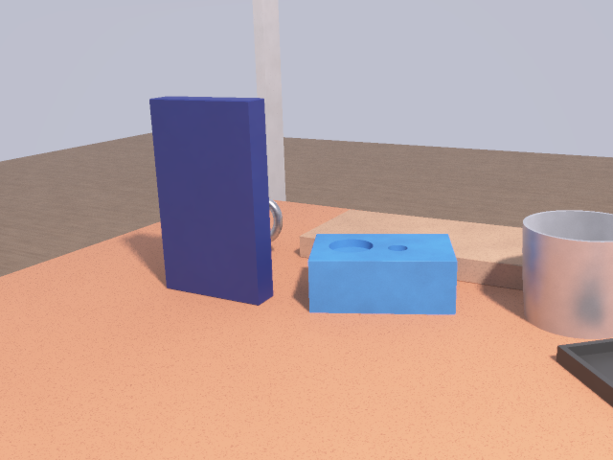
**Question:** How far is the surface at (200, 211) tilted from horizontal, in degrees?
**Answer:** approx. 90°

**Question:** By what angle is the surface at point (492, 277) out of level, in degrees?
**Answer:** approx. 90°

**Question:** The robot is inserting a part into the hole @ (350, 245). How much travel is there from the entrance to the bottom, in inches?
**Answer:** approx. 0.3 inches

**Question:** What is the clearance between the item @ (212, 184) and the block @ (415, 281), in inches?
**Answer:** approx. 1.4 inches

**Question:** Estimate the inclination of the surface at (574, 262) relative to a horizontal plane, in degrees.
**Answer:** approx. 87°

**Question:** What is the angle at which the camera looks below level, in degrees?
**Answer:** approx. 16°

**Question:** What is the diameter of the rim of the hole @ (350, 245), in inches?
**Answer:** approx. 1.5 inches

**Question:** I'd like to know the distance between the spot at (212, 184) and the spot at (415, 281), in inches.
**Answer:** approx. 7.5 inches

